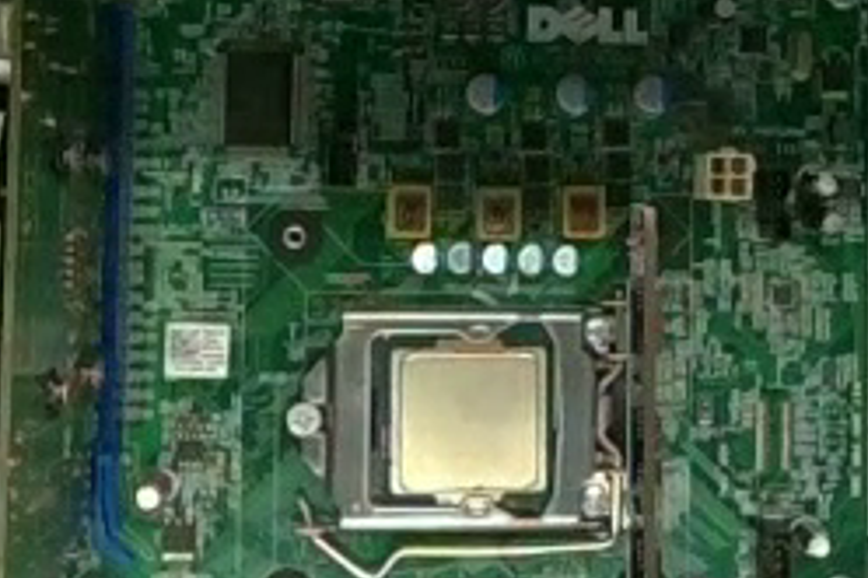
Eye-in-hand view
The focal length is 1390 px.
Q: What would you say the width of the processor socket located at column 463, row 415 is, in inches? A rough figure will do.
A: 2 inches.
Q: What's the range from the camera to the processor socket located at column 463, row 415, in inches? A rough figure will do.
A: 11 inches.
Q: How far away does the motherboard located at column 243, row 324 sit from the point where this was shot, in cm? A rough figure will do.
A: 29 centimeters.
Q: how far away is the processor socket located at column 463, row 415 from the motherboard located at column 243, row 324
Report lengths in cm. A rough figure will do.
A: 5 centimeters.
